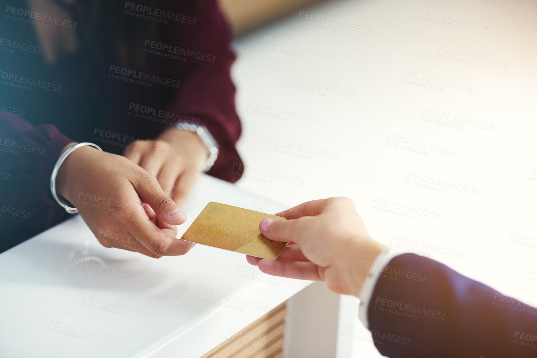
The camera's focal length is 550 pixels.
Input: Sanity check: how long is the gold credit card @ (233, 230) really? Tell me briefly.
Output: My estimate is 0.077m.
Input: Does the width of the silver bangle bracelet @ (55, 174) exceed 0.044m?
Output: yes
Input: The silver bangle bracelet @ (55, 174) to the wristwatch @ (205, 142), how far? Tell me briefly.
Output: approx 0.170m
